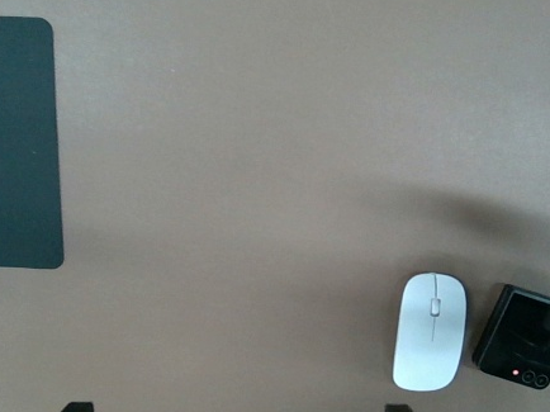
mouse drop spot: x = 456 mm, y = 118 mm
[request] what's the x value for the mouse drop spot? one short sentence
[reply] The x value for the mouse drop spot is 456 mm.
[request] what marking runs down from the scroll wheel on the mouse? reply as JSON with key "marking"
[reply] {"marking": "thin dark line"}
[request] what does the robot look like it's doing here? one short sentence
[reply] It seems to be moving over a desk, possibly to pick up the mouse.
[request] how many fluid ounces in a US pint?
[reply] 16 US fluid ounces
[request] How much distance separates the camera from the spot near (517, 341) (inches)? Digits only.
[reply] 17
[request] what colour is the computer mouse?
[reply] White
